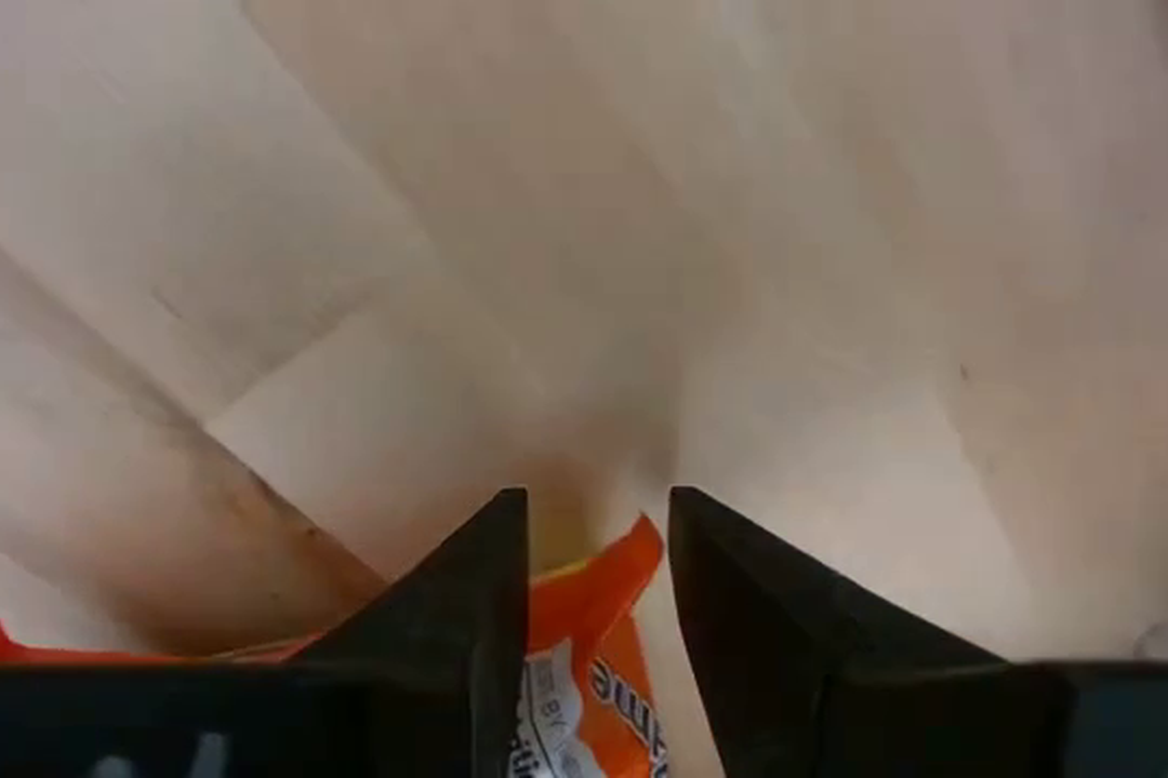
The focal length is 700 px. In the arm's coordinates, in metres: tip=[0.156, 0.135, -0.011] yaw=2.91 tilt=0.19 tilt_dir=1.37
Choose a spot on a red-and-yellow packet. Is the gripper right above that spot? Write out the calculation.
Red-and-yellow packet: at (585, 712)
Spot straight below the gripper: (609, 512)
Error right in the image ≈ -0.005 m
Error up in the image ≈ -0.009 m
Image right, in the arm's axes = (cos(yaw), sin(yaw)) = (cos(2.91), sin(2.91)) = (-0.973, 0.230)
Image up, in the arm's axes = (-sin(yaw), cos(yaw)) = (-0.230, -0.973)
Move = error right · image right + error up · image up = -0.005 · (-0.973, 0.230) + (-0.009) · (-0.230, -0.973) = (0.007, 0.008) m
Goal = tip + move = (0.156, 0.135) + (0.007, 0.008) = (0.163, 0.143) m
Length of the move = √(0.007² + 0.008²) = 0.011 m
Lined up (within 0.02 m)? 0.011 < 0.02, so yes
